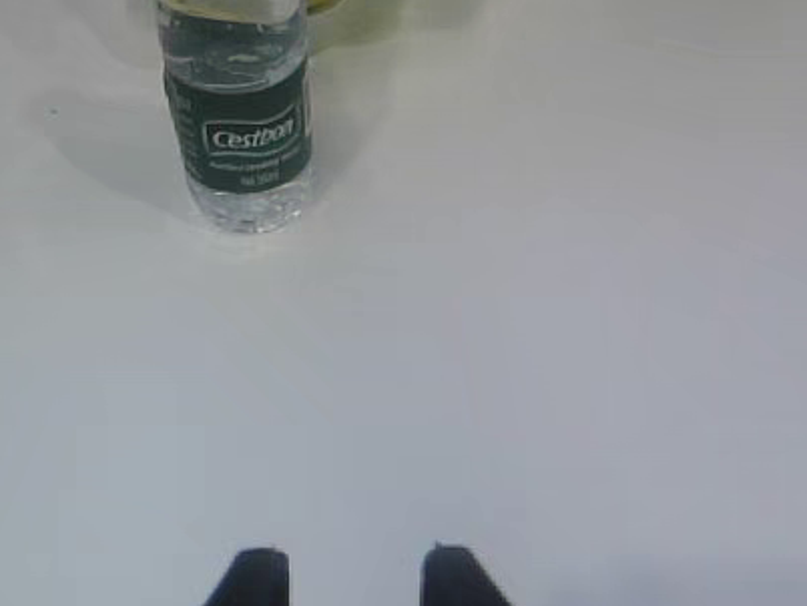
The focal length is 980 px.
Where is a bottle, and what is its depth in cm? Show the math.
Location: (233, 1)
Endpoints: (165, 75), (305, 66)
Span in the image = sqrt((305 - 165)^2 + (75 - 66)^2) = 140 px
True span ≈ 5.7 cm
Depth = focal length * true span / span in the image = 980 * 5.7 / 140 = 39.9 cm
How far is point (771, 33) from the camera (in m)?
0.54
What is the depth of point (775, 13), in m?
0.55
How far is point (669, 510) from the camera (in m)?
0.37
